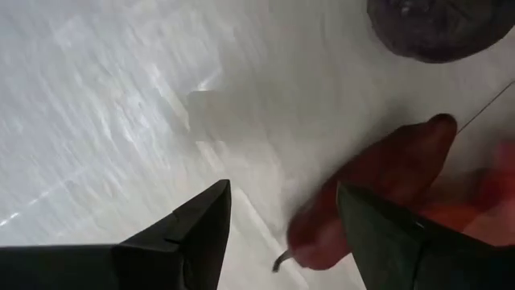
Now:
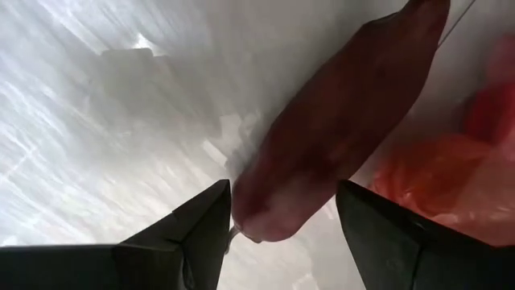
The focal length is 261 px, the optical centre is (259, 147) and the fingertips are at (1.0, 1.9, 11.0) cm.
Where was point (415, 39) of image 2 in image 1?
[432, 143]
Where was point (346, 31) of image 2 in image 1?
[391, 124]
